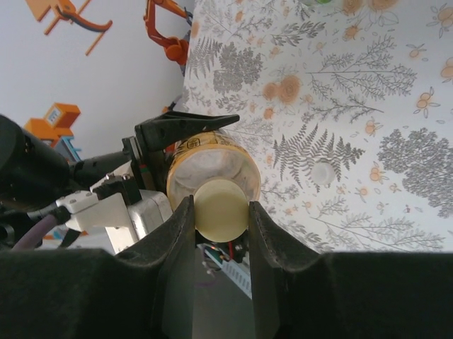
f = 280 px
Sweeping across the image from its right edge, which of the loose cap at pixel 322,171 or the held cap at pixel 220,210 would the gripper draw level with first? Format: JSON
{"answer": "the loose cap"}
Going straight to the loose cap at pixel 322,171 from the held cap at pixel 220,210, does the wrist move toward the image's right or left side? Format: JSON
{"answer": "right"}
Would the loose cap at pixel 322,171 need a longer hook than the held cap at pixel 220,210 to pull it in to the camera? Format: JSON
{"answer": "yes"}
